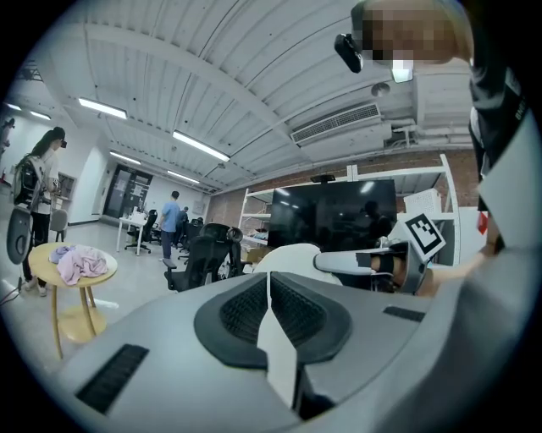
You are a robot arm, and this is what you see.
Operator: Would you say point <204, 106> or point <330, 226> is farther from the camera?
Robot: Point <204, 106>.
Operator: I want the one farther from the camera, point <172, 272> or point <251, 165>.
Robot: Point <251, 165>.
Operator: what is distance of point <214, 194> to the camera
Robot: Roughly 17.1 feet.
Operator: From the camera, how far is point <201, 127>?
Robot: Roughly 6.8 feet.
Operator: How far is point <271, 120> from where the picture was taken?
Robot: Roughly 5.3 feet.
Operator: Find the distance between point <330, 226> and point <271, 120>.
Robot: Roughly 5.4 feet.
